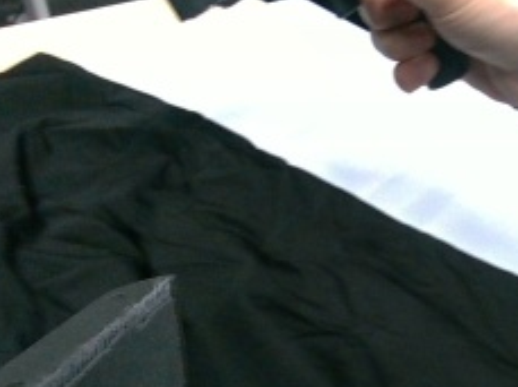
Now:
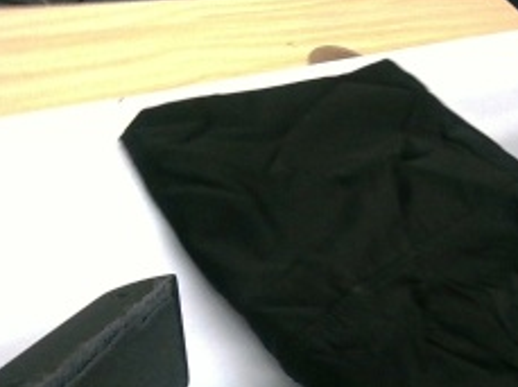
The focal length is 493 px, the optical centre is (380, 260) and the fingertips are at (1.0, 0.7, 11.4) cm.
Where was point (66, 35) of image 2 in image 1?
out of view
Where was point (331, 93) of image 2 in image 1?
out of view
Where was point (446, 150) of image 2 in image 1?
[105, 113]
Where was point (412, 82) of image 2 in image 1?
[69, 66]
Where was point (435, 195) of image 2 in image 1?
[77, 150]
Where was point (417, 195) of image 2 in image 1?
[60, 151]
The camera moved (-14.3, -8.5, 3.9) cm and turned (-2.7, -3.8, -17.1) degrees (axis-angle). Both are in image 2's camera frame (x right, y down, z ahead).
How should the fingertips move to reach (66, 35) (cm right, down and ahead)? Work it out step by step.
Same point in image 1: out of view, so can't triangulate
Depth ≈ 25.4 cm
Right of the camera ≈ -16.4 cm
Down from the camera ≈ -11.8 cm
From the fingertips = (right, down, depth) − fingertips = (-16.4, -11.8, 25.4) − (1.0, 0.7, 11.4) = (-17.4, -12.5, 14.0) cm
Between the fingers? no
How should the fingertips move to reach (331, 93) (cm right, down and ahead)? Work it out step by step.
Same point in image 1: out of view, so can't triangulate
Depth ≈ 24.3 cm
Right of the camera = (x − centre x) × depth ÷ focal length = (331 − 380) × 24.3 ÷ 493 = -2.4 cm
Down from the camera = (y − centre y) × depth ÷ focal length = (93 − 260) × 24.3 ÷ 493 = -8.2 cm
From the fingertips = (right, down, depth) − fingertips = (-2.4, -8.2, 24.3) − (1.0, 0.7, 11.4) = (-3.4, -8.9, 12.9) cm
Between the fingers? no
